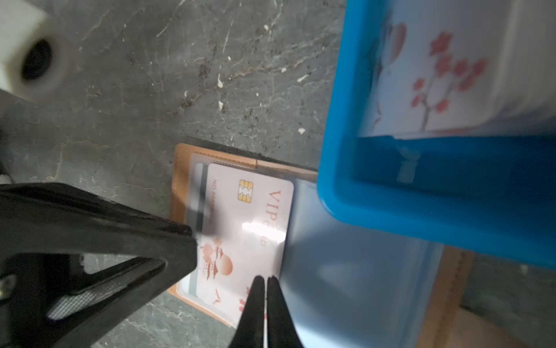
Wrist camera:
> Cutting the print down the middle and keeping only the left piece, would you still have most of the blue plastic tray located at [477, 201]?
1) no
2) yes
1
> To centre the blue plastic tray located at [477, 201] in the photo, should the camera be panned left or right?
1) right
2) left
1
